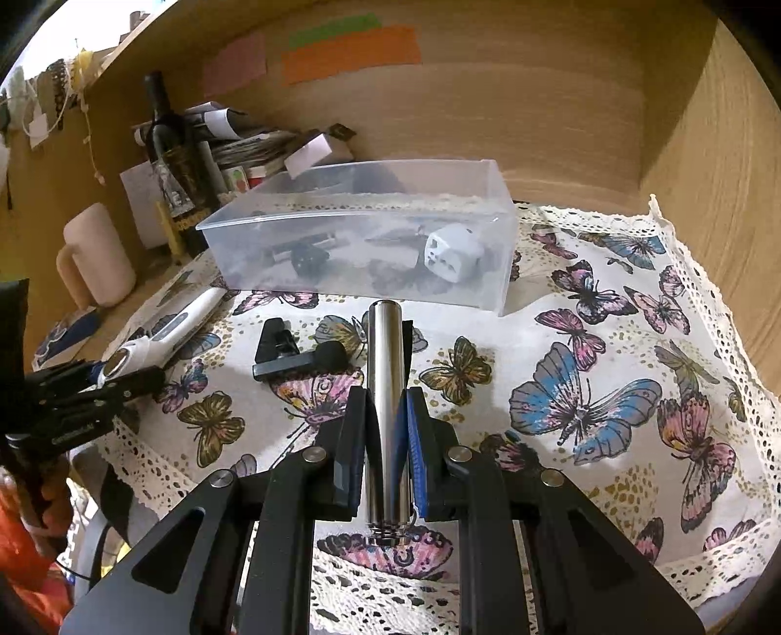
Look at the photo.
Question: Scanning the photo from its left edge to its right, does the centre come before or after the butterfly cloth @ 600,378?
(A) after
(B) before
Answer: (B) before

Question: Scanned at equal distance, which of the box @ 351,228 or the white dice @ 454,252 would fill more pixels of a time-of-flight sensor's image?
(A) the white dice
(B) the box
Answer: (B) the box

Question: With the gripper at the image centre, which of its sides is less likely to bump the butterfly cloth @ 600,378, left or right?
(A) right
(B) left
Answer: (B) left

Question: Is it correct to say that the silver metal cylinder @ 386,442 sits farther from the camera than the white dice @ 454,252?
(A) yes
(B) no
Answer: (B) no

